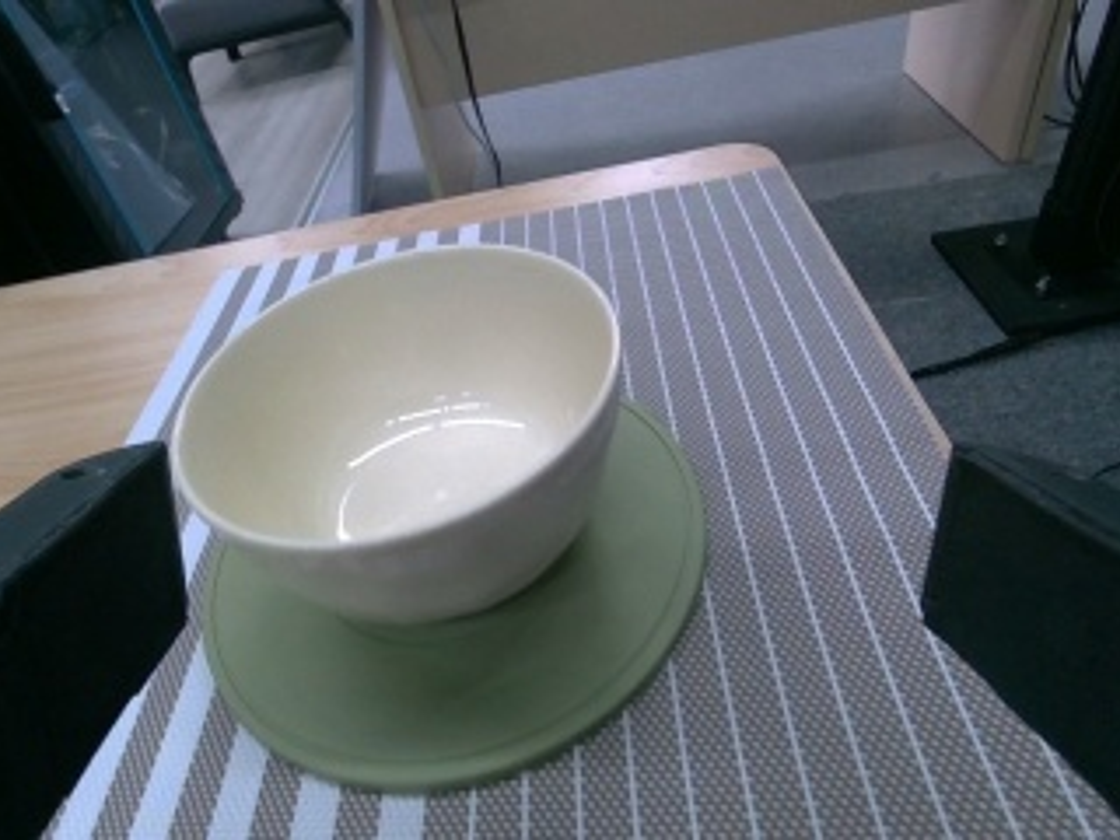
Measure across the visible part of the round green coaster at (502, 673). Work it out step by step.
Actual size ~ 14.0 cm
Opposite edges: (233, 710), (701, 543)
Size in the image = sqrt((701 - 233)**2 + (710 - 543)**2) = 497 px
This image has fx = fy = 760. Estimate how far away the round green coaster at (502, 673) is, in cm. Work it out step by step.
Depth = focal length * actual size / size in the image = 760 * 14.0 / 497 = 21.4 cm
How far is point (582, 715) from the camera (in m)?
0.189
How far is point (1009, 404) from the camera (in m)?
1.065
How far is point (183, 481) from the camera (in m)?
0.185
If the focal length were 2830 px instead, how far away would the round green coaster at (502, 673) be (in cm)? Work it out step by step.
Depth = focal length * actual size / size in the image = 2830 * 14.0 / 497 = 79.7 cm
